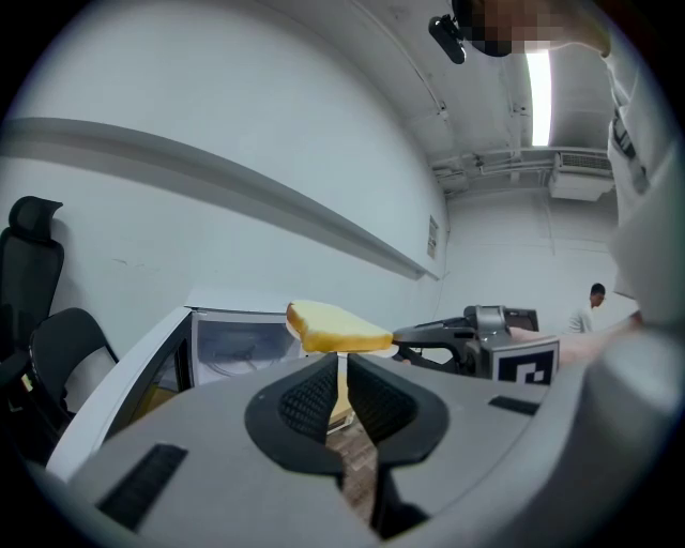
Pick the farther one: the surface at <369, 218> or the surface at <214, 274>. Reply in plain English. For the surface at <369, 218> versus the surface at <214, 274>, the deeper object is the surface at <369, 218>.
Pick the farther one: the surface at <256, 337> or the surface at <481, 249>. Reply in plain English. For the surface at <256, 337> versus the surface at <481, 249>, the deeper object is the surface at <481, 249>.
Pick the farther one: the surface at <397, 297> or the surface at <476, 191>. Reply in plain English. For the surface at <397, 297> versus the surface at <476, 191>, the deeper object is the surface at <476, 191>.
